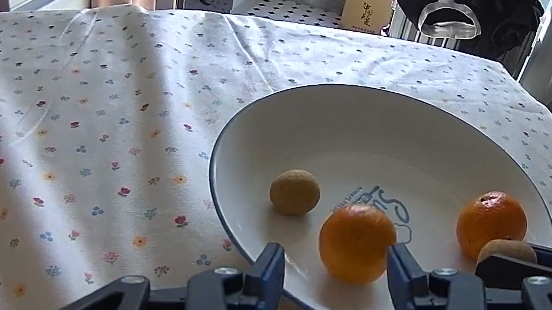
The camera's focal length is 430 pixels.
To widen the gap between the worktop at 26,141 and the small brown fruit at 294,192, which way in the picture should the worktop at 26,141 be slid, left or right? left
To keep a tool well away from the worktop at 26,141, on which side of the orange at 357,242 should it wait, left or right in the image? right
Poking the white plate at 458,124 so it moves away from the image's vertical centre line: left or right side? left
